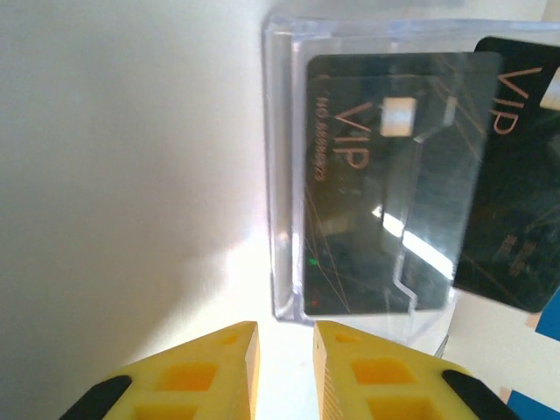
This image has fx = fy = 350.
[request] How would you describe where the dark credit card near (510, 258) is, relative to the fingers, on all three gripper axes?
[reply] 7.9 centimeters to the right, then 0.5 centimeters up, then 3.1 centimeters forward
